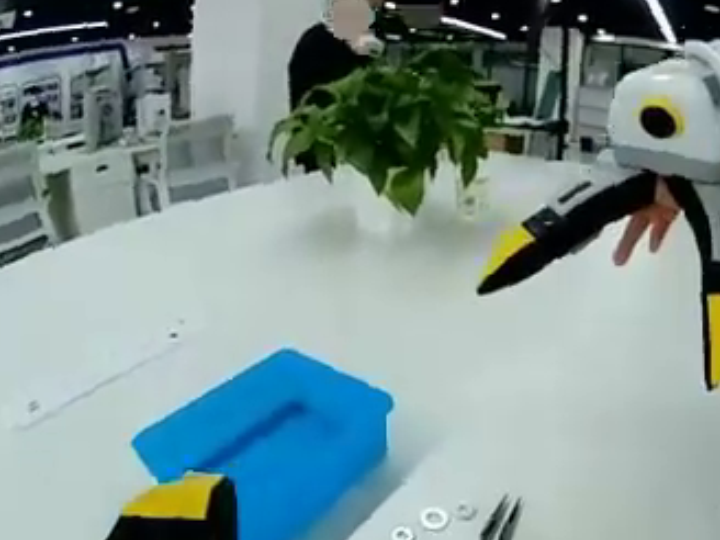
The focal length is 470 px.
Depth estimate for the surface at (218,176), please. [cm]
Approximately 264.9 centimetres.
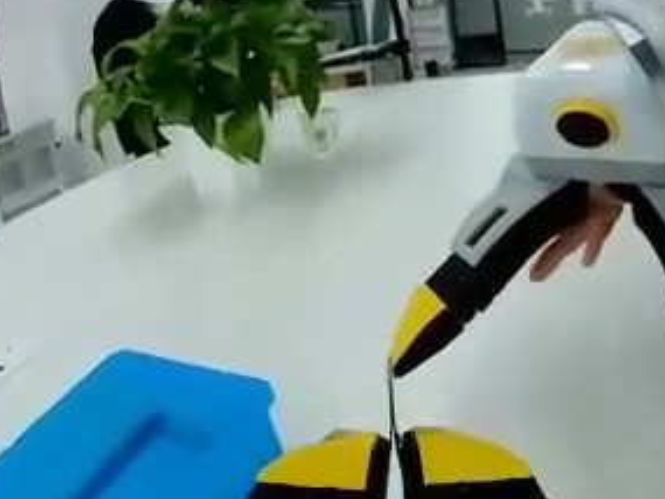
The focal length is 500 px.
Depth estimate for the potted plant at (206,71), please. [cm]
Approximately 59.7 centimetres.
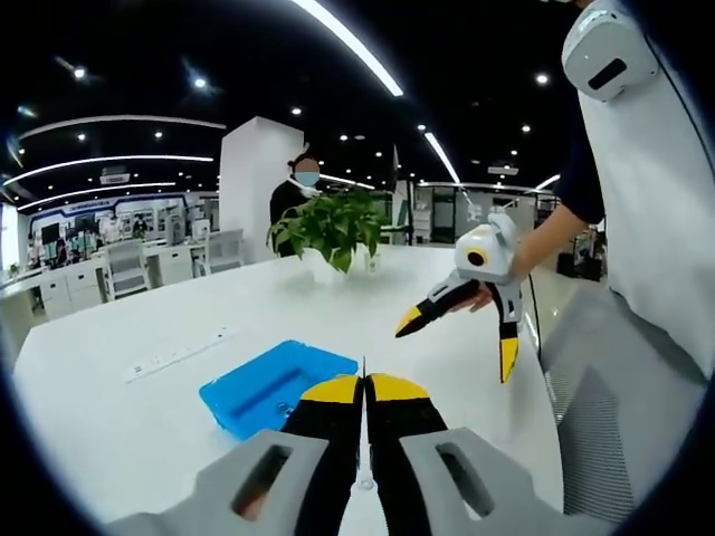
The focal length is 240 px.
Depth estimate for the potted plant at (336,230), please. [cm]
Approximately 69.8 centimetres.
